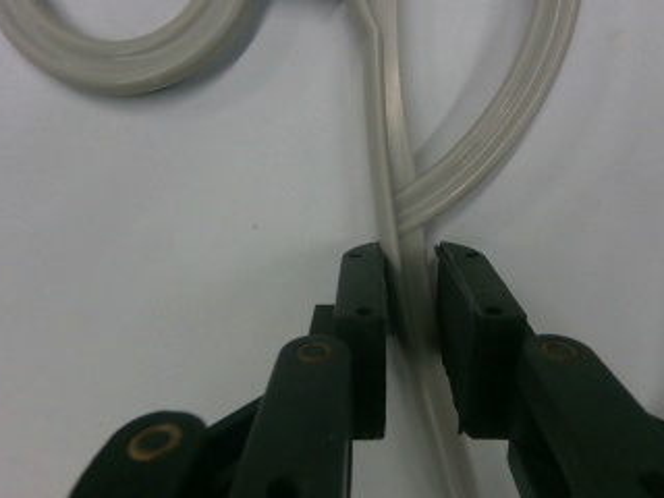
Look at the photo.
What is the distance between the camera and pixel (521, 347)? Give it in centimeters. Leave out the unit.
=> 6.7
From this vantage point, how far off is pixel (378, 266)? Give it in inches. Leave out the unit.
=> 3.5
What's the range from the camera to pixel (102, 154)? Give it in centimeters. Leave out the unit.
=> 11.8
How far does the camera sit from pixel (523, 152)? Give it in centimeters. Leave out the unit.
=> 10.9
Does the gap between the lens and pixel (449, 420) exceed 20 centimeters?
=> no
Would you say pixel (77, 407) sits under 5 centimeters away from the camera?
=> no
